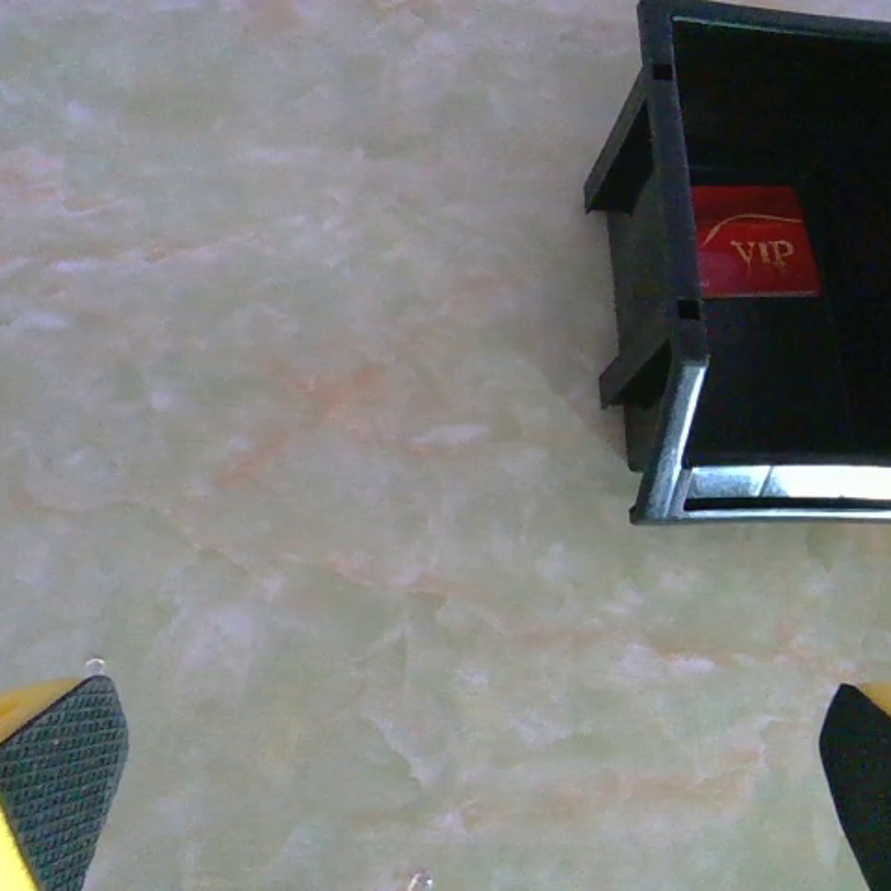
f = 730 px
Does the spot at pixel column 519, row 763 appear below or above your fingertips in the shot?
Below.

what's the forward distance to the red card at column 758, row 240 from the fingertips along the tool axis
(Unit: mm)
256 mm.

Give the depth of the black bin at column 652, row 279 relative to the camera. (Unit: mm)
248 mm.

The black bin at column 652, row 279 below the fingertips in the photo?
No.

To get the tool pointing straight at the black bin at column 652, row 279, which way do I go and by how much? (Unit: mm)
Right 59 mm and up 1 mm.

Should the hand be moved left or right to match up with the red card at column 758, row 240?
Right.

